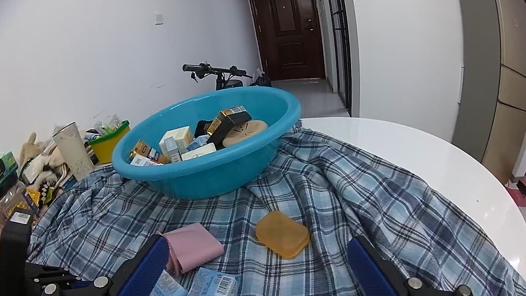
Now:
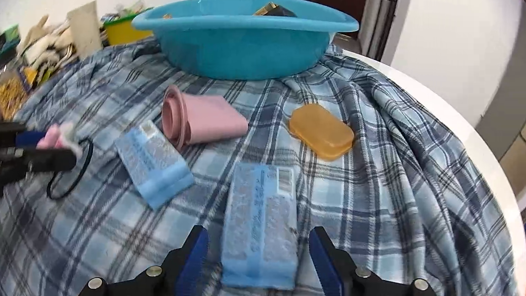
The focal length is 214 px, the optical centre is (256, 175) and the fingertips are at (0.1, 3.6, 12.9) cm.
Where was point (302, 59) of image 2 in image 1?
[259, 164]
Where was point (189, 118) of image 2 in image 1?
[177, 256]
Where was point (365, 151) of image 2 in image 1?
[318, 244]
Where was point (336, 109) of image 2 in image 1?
[294, 206]
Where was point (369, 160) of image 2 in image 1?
[322, 251]
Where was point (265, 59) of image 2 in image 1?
[230, 173]
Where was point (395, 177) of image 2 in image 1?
[348, 257]
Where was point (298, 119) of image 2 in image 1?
[261, 229]
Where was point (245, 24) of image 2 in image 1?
[202, 167]
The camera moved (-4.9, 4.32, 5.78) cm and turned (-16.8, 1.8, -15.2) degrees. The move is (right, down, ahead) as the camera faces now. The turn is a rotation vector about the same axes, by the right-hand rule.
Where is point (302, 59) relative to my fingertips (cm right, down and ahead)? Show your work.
In image 1: (259, 164)
Lens distortion: too large to triangulate
Depth by eye: about 23.9 cm
Right of the camera: about 5.9 cm
Down from the camera: about -14.7 cm
Offset = (right, down, depth) - fingertips = (5.9, -14.7, 23.9) - (0.1, 3.6, 12.9) = (5.8, -18.3, 11.0) cm
Between the fingers? no
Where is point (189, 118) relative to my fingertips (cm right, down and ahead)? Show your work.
In image 1: (177, 256)
Lens distortion: too large to triangulate
Depth by eye: about 15.4 cm
Right of the camera: about -5.1 cm
Down from the camera: about -4.4 cm
Offset = (right, down, depth) - fingertips = (-5.1, -4.4, 15.4) - (0.1, 3.6, 12.9) = (-5.2, -8.0, 2.5) cm
Between the fingers? no
